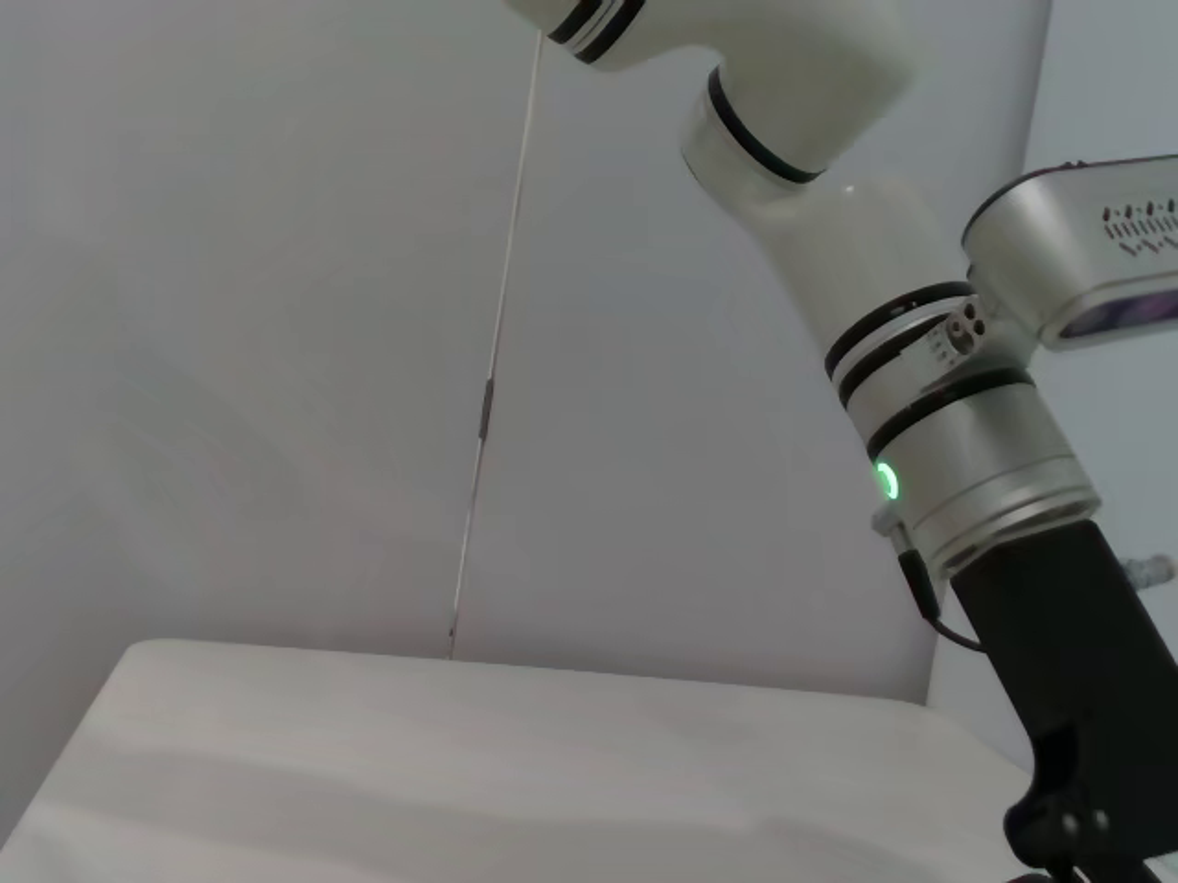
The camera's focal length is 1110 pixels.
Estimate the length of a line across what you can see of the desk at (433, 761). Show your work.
Real size ≈ 57.5 cm
Endpoints: (57, 761), (1007, 761)
Apparent size = 1007 - 57 = 950 px
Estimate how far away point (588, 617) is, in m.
0.789
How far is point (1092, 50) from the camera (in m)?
0.757
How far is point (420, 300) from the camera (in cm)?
71.6
